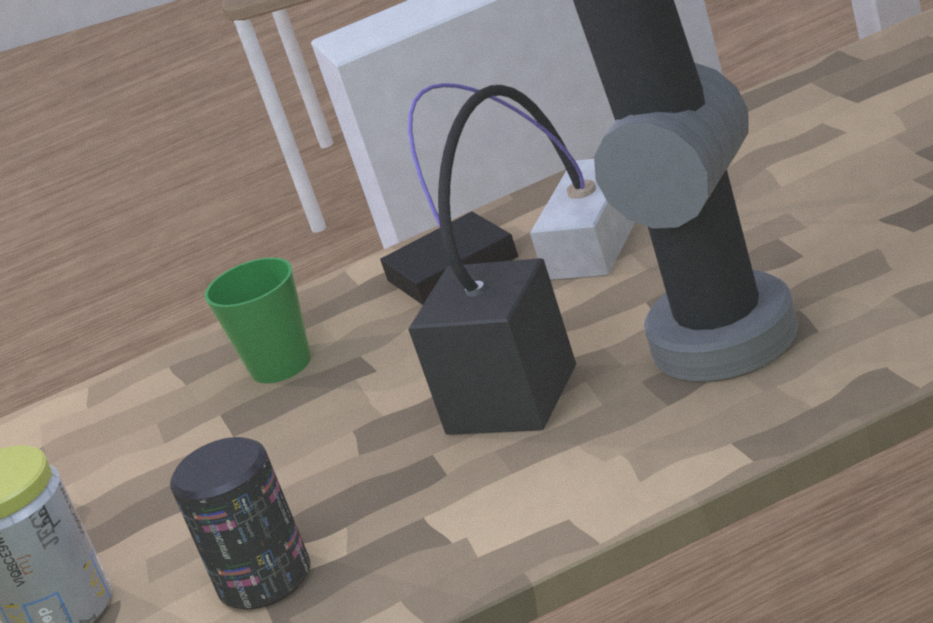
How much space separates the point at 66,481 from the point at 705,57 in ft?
5.29

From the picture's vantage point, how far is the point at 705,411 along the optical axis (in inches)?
61.14

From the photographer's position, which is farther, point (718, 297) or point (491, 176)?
point (491, 176)

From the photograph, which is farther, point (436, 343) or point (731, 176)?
point (731, 176)

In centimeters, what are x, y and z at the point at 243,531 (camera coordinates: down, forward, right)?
(15.9, 146.4, -16.1)

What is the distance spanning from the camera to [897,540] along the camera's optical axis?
8.189 feet

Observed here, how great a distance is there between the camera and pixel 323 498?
5.264 ft

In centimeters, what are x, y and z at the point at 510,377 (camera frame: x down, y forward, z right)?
(5.1, 157.6, 3.4)

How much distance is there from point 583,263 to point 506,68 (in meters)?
1.24

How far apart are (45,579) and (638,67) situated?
0.58m

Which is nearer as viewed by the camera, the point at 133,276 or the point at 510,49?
the point at 510,49

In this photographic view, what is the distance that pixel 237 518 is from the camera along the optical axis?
145.8 centimetres

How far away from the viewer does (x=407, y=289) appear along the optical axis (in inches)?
72.86

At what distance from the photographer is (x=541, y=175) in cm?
307.0

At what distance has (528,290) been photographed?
62.44 inches

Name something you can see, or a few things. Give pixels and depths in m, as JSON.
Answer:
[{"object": "can", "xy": [240, 522], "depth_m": 1.460}]

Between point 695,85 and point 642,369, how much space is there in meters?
0.25

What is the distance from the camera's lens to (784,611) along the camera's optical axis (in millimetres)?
2442
